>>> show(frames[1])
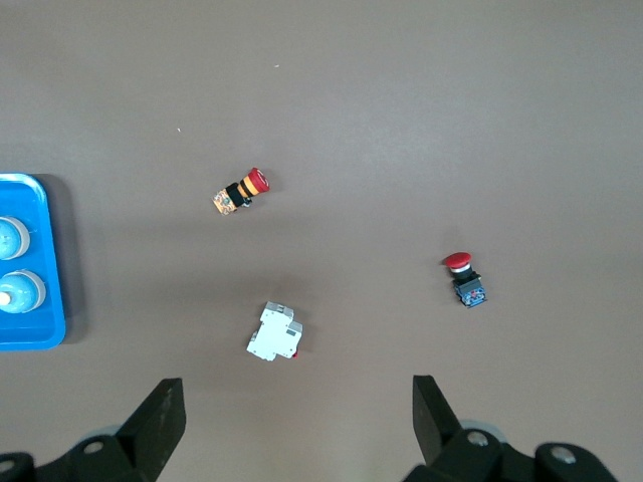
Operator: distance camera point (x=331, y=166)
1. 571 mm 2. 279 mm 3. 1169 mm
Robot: 1. 571 mm
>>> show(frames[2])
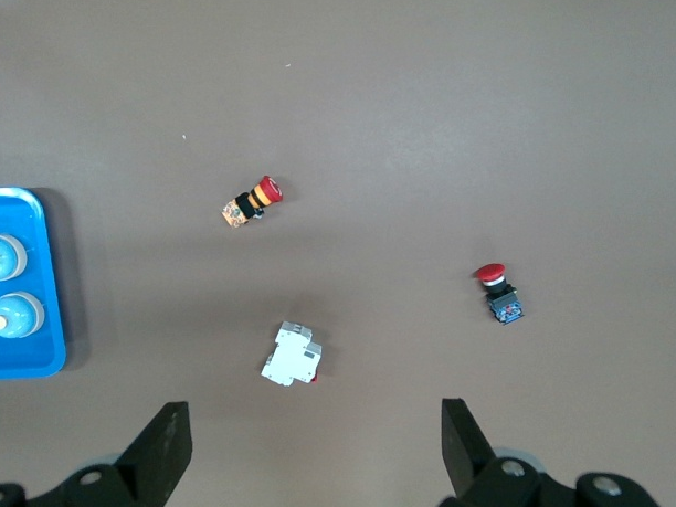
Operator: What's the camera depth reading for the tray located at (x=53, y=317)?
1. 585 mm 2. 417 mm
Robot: 1. 585 mm
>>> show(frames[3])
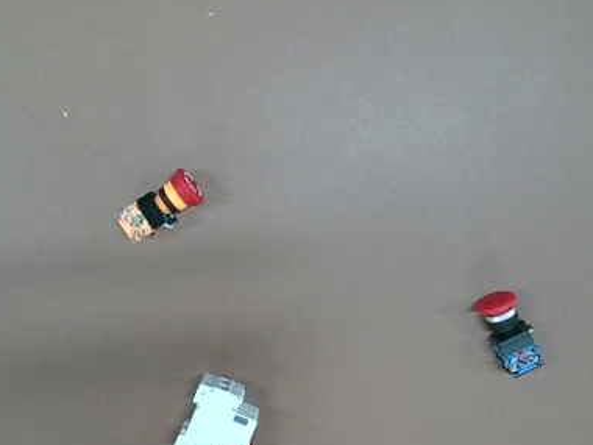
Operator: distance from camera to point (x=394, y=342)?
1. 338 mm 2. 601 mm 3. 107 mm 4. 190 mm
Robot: 2. 601 mm
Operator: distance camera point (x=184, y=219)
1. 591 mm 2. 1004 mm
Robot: 1. 591 mm
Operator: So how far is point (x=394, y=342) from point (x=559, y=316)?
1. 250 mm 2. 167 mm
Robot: 2. 167 mm
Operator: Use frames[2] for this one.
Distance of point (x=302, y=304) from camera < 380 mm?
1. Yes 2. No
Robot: 2. No
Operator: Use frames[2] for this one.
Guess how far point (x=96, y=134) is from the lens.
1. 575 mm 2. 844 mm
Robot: 1. 575 mm
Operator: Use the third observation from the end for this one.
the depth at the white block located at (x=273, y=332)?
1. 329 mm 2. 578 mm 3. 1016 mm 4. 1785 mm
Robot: 2. 578 mm
